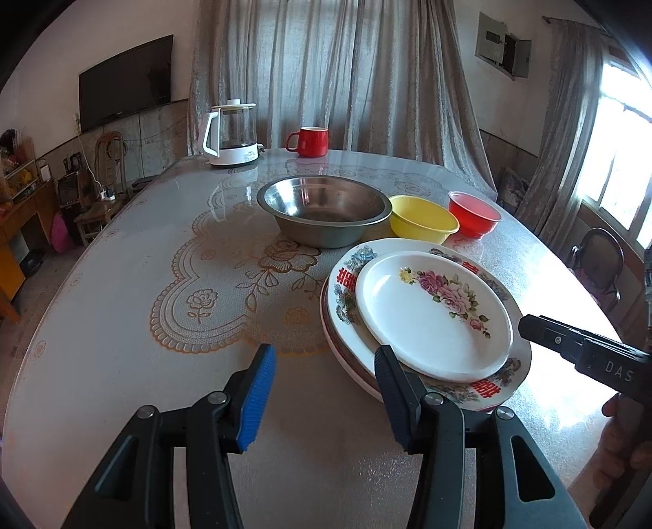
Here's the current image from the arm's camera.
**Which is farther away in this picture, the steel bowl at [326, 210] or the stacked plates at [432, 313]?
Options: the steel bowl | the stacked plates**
the steel bowl

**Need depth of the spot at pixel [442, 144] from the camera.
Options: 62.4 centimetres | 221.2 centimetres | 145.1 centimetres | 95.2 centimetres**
145.1 centimetres

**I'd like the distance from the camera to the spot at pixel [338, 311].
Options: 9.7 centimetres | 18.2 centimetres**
18.2 centimetres

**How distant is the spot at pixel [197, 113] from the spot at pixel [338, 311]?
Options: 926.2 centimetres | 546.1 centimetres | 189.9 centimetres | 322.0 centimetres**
189.9 centimetres

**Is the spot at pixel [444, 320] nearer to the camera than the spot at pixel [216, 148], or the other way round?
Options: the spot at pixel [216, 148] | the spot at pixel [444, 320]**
the spot at pixel [444, 320]

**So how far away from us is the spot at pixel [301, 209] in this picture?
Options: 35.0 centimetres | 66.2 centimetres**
35.0 centimetres

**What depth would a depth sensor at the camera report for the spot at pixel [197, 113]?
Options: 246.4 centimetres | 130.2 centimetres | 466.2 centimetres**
130.2 centimetres

